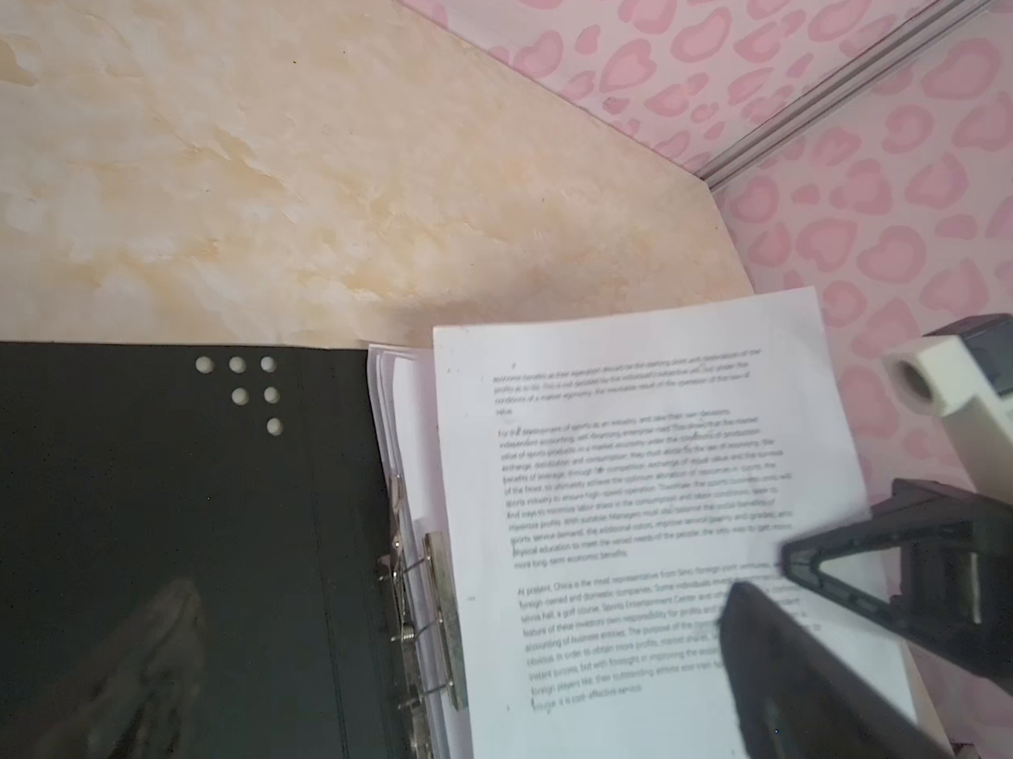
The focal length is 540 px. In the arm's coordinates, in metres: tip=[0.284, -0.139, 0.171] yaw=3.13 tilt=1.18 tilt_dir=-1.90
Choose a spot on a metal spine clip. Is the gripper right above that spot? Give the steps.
Metal spine clip: pixel (414, 571)
Going straight down, the gripper lands at: (192, 667)
Error right in the picture ≈ 0.093 m
Error up in the picture ≈ 0.039 m
Picture right, in the arm's axes = (cos(yaw), sin(yaw)) = (cos(3.13), sin(3.13)) = (-1.000, 0.012)
Picture up, in the arm's axes = (-sin(yaw), cos(yaw)) = (-0.012, -1.000)
Move = error right × picture right + error up × picture up = 0.093 × (-1.000, 0.012) + 0.039 × (-0.012, -1.000) = (-0.093, -0.038) m
Goal = tip + move = (0.284, -0.139) + (-0.093, -0.038) = (0.191, -0.177) m
Length of the move = √((-0.093)² + (-0.038)²) = 0.100 m
Lined up (within 0.02 m)? 0.100 ≥ 0.02, so no
